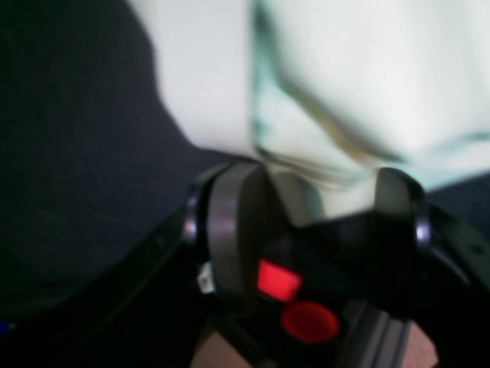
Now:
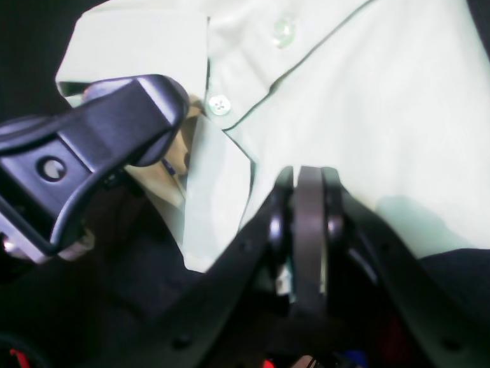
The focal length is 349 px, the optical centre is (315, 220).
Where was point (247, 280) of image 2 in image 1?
on the gripper
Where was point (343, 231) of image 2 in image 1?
on the gripper
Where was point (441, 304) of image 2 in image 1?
on the gripper
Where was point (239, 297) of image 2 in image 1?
on the gripper
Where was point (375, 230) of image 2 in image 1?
on the gripper
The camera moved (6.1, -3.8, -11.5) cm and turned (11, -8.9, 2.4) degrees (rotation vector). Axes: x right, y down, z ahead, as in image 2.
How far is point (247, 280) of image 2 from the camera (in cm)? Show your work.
Same point in image 1: it moves with the camera, so can't triangulate
Depth by eye ~ 7.5 cm
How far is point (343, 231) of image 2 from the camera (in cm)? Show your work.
Same point in image 1: it moves with the camera, so can't triangulate
Depth by eye ~ 9.7 cm
